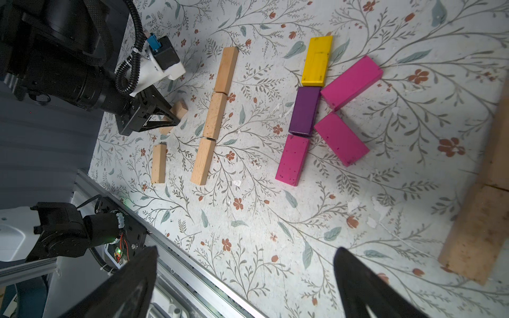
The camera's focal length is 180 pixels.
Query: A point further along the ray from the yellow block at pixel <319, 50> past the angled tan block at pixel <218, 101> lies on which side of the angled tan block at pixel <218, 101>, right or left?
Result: Left.
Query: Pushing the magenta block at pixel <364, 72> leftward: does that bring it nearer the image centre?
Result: Yes.
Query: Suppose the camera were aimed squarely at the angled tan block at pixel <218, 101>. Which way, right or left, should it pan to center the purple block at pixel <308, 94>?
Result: Right.
